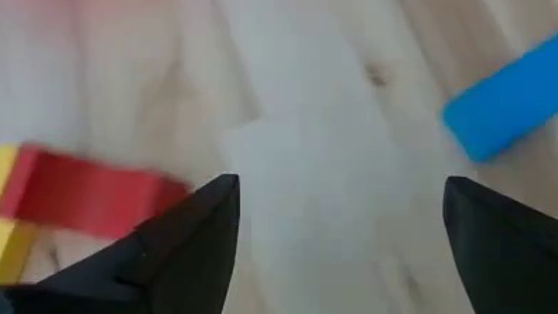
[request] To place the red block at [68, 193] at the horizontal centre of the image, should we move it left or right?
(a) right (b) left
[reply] (a)
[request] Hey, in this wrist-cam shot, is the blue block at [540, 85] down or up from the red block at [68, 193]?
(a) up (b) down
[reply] (a)
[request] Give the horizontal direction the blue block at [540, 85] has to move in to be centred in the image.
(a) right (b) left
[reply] (b)
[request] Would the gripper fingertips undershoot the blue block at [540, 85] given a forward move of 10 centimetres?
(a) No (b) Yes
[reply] (a)
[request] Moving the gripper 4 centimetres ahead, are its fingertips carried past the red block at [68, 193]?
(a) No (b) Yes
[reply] (a)
